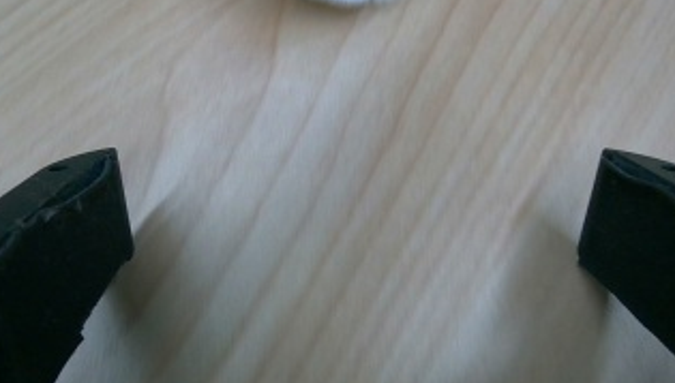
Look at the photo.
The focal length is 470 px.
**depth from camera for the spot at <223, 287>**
Approx. 9.0 cm

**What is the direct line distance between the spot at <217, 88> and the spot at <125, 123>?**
Approx. 2.2 cm

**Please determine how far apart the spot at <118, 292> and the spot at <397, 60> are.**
Approx. 8.0 cm

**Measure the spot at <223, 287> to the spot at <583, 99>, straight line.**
Approx. 9.2 cm

